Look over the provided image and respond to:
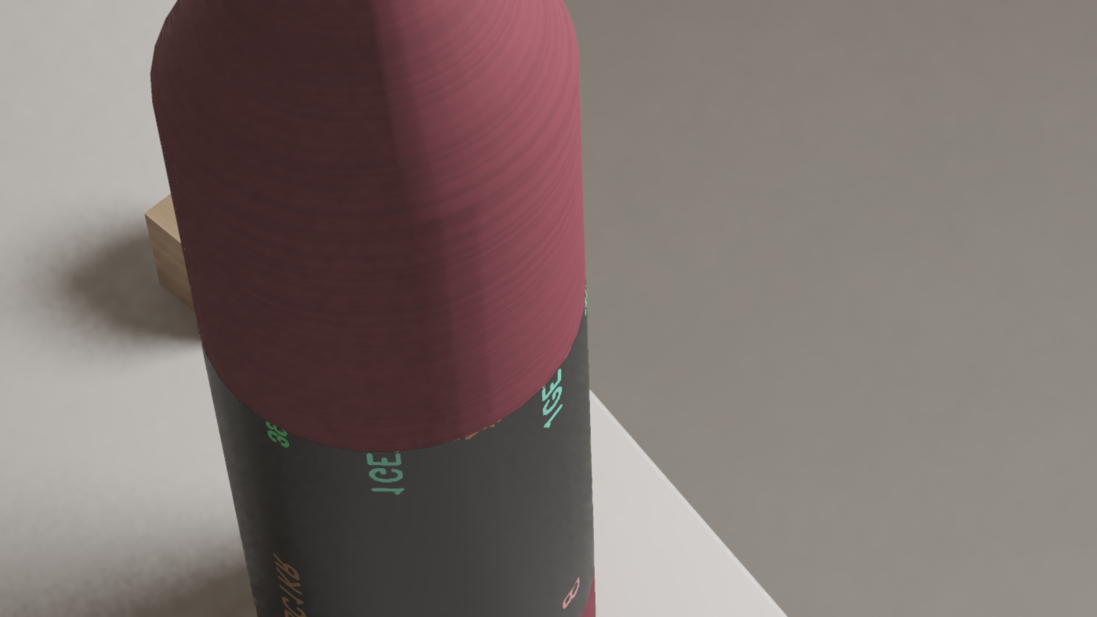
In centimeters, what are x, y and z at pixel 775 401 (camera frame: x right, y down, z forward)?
(12.5, 5.1, 167.1)

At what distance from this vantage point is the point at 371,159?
589 mm

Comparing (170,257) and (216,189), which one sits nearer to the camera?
(216,189)

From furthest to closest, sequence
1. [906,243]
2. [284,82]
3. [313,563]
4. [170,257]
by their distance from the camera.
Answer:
1. [906,243]
2. [170,257]
3. [313,563]
4. [284,82]

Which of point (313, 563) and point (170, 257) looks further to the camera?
point (170, 257)

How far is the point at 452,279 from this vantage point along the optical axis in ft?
2.02

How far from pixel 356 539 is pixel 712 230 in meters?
1.07

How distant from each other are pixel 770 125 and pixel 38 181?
930 millimetres

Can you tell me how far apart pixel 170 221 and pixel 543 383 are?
0.722 ft

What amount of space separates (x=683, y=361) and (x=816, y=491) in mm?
112

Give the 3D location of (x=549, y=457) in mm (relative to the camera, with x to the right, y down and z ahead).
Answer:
(0, 34, 690)

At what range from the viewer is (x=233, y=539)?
829 mm

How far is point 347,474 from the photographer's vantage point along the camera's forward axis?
2.186ft

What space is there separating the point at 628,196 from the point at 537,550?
1055 mm

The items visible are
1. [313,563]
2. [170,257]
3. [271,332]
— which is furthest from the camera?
[170,257]

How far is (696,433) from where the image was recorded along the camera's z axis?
166.0cm

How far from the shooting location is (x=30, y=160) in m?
0.91

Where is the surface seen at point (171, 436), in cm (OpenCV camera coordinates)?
(-10.6, 3.6, 85.0)

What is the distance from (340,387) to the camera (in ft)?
2.10

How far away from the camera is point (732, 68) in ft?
5.96

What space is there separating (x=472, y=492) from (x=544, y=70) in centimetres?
11.5

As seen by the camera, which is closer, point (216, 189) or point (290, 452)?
point (216, 189)

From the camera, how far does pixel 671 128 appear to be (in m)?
1.79
